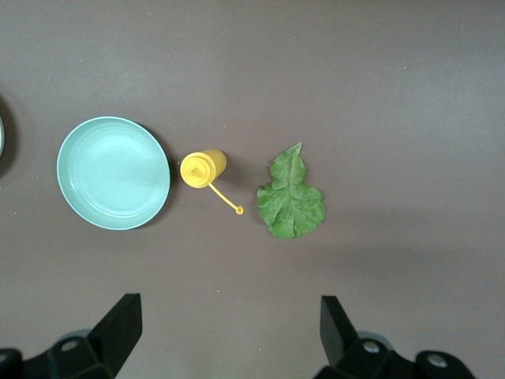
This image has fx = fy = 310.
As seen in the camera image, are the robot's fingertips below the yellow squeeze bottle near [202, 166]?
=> Yes.
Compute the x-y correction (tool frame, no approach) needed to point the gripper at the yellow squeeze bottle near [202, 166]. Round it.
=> Left: 0.05m; up: 0.06m.
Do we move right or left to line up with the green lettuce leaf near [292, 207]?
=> Right.
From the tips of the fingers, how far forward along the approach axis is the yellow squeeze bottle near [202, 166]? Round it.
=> Approx. 0.24m.
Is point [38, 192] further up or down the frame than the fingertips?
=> Up.
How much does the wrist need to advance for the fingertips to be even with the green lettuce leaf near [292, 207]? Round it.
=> Approx. 0.38m.
